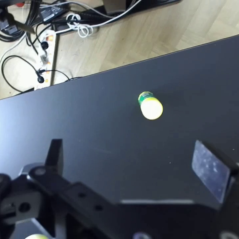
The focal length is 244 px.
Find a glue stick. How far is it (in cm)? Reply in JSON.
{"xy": [150, 106], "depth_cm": 37.3}
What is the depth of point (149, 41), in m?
1.157
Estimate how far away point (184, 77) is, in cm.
46.3
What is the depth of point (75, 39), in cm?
120.7
